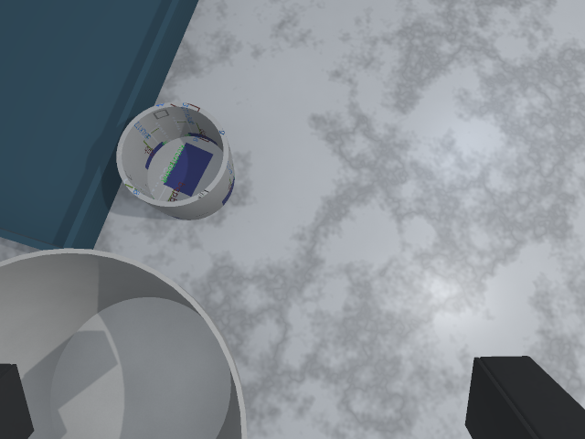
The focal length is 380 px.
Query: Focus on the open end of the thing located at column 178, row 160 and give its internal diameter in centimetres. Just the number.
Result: 5.9
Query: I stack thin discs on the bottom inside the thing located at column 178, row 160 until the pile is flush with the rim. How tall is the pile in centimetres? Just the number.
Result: 3.9
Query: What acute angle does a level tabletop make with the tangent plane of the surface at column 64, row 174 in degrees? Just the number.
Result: 0
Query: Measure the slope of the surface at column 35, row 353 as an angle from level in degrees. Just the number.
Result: 79
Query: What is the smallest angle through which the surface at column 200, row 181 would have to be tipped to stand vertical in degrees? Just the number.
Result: 90
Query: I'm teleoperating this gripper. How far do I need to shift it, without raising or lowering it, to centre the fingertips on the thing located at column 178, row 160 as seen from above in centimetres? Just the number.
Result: 11.8
